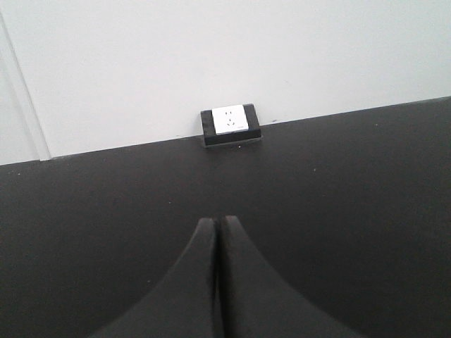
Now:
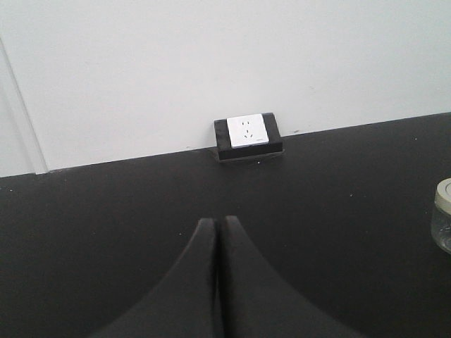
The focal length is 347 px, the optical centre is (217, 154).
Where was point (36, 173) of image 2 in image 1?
[41, 160]
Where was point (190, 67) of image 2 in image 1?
[178, 63]
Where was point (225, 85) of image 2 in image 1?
[209, 79]
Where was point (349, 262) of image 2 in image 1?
[306, 217]
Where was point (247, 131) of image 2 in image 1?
[230, 120]
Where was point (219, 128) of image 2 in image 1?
[205, 118]
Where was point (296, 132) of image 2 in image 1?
[274, 121]
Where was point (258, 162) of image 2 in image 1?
[239, 146]
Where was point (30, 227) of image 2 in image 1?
[40, 202]
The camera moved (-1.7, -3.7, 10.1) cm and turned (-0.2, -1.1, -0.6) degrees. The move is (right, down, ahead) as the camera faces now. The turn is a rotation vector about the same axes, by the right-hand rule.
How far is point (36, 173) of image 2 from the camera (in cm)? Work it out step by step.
Match in image 1: (41, 160)
Lens distortion: small
Corrected for the turn = (41, 160) rotated by (0.2, 1.1, 0.6) degrees = (49, 157)
Disparity in y = 157 - 173 = -16 px
Pixels from centre = 157 - 154 = 3 px
Depth = (focal length · move down - pixels from centre · move ahead) / disparity = (347 · (-3.7) - 3 · 10.1) / (-16) = (-1283.9 - 30.3) / (-16) = -1314.2 / (-16) = 82.1 cm
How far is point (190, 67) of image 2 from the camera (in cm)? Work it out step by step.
Match in image 1: (178, 63)
Lens distortion: small
Corrected for the turn = (178, 63) rotated by (0.2, 1.1, 0.6) degrees = (186, 62)
Disparity in y = 62 - 67 = -5 px, too small to triangulate
Depth ≈ 77.3 cm
